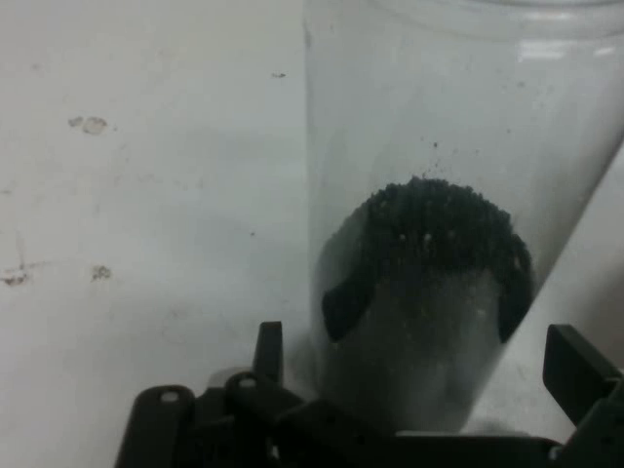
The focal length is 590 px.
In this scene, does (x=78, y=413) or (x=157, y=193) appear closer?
(x=78, y=413)

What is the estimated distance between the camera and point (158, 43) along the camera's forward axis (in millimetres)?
350

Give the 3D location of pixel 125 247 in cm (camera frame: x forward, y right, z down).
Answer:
(25.8, -8.1, 0.6)

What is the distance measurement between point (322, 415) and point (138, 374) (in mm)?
130

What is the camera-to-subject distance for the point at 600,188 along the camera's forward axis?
0.280 meters

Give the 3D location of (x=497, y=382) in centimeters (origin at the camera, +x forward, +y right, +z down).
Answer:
(22.0, 6.8, 5.5)

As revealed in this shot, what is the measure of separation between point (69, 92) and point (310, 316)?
192mm

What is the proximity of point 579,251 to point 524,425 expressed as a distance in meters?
0.087

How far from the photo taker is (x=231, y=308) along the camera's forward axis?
0.784 feet

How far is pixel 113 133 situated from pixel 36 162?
39mm

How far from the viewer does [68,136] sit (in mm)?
301

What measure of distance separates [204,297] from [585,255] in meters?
0.163

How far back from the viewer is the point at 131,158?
29.2 centimetres

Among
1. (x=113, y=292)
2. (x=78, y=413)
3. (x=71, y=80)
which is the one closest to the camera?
(x=78, y=413)

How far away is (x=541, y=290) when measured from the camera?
0.803 ft

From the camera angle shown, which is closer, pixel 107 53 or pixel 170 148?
pixel 170 148

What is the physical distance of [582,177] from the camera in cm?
27.3

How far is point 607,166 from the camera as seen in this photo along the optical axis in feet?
0.945

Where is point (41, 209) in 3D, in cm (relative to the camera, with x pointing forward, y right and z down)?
(27.1, -12.3, -1.1)

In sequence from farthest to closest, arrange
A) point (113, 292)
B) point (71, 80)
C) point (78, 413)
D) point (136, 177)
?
point (71, 80) → point (136, 177) → point (113, 292) → point (78, 413)

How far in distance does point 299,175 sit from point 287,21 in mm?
129

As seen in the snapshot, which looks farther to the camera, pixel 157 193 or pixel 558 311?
pixel 157 193

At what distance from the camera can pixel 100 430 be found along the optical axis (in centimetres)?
20.8
